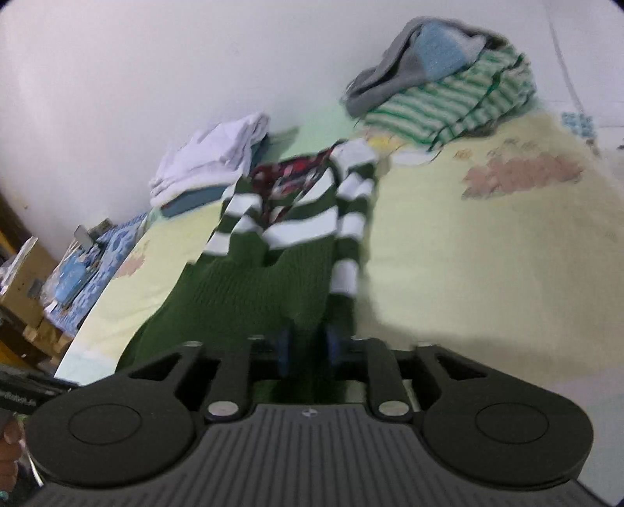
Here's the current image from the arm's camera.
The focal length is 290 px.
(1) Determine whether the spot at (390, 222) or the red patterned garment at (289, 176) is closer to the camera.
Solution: Looking at the spot at (390, 222) and the red patterned garment at (289, 176), what sits nearer the lens is the spot at (390, 222).
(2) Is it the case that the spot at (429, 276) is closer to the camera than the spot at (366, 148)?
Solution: Yes
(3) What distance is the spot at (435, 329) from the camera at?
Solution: Measured from the camera, the spot at (435, 329) is 16.1 centimeters away.
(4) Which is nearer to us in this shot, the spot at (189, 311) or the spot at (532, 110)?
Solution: Weighing the spot at (189, 311) against the spot at (532, 110) for camera distance, the nearer is the spot at (189, 311).
